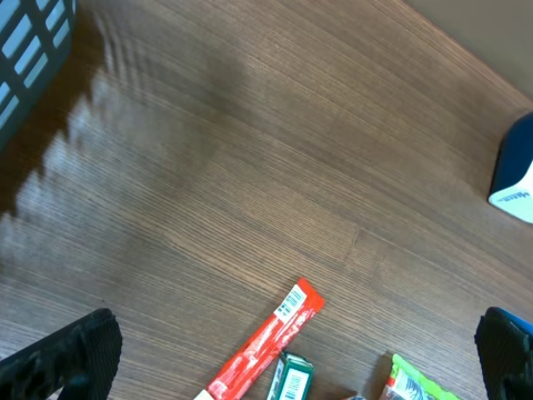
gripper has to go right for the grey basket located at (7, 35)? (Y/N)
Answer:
N.
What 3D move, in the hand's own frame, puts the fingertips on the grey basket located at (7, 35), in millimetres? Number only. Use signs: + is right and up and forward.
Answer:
[-163, 68, 148]
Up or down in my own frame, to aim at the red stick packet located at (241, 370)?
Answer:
down
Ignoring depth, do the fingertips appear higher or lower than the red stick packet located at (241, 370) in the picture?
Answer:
Higher.
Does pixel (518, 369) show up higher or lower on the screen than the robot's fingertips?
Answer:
Lower.
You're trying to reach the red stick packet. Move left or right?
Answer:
left
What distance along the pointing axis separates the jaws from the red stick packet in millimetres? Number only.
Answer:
139
